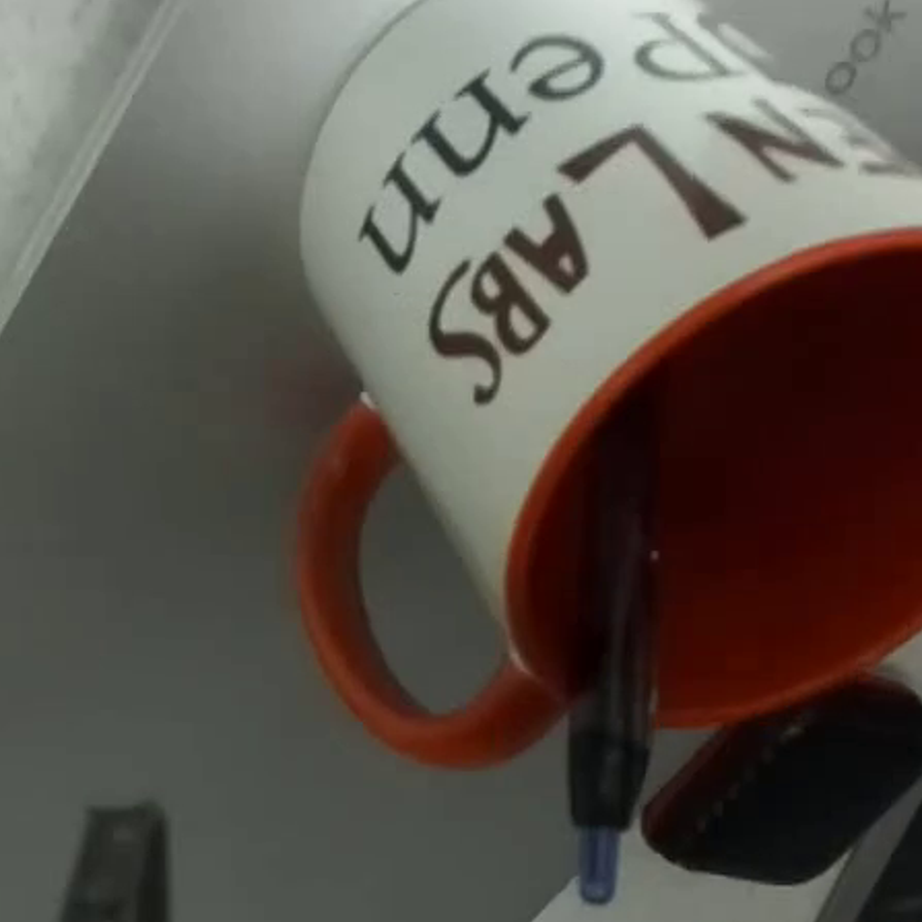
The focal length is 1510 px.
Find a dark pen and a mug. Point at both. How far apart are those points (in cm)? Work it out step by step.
Dark pen: pixel (607, 727), depth ≈ 21.0 cm
Mug: pixel (607, 221), depth ≈ 19.3 cm
Difference in the image plane ≈ 6.5 cm
Depth difference = 21.0 − 19.3 = 1.7 cm
Total distance = √(difference in the image plane² + depth difference²) = √(6.5² + 1.7²) = 6.7 cm
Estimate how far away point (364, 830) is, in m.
0.389
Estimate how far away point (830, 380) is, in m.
0.236
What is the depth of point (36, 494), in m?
0.288
